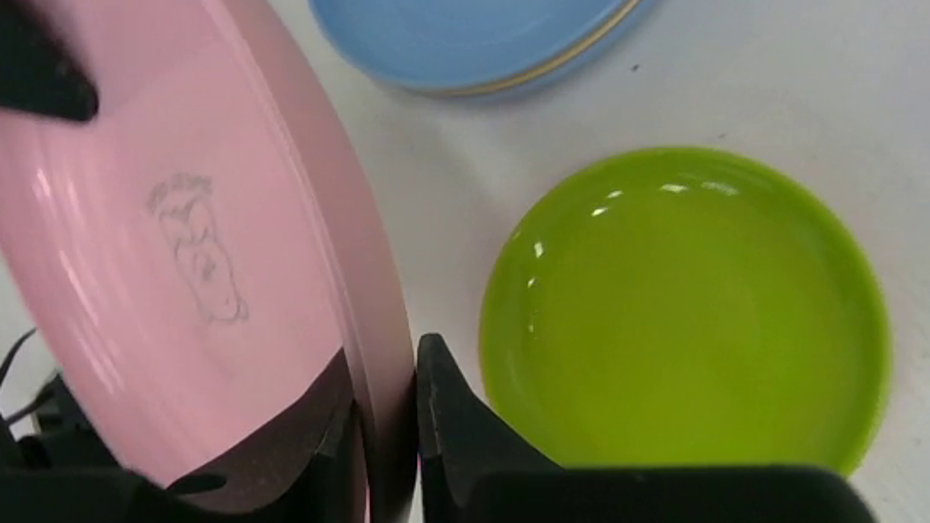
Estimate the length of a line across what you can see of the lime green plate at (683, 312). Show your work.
Physical size: about 14.7 cm
Opposite edges: (485, 302), (885, 314)
Size in the image = sqrt((885 - 485)^2 + (314 - 302)^2) = 400 px
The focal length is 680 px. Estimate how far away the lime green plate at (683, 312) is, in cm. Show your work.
Distance from the camera = focal length * physical size / size in the image = 680 * 14.7 / 400 = 25.0 cm
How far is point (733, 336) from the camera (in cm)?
25.2
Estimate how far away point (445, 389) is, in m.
0.107
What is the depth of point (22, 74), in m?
0.185
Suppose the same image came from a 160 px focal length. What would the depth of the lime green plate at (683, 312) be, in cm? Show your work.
Distance from the camera = focal length * physical size / size in the image = 160 * 14.7 / 400 = 5.9 cm
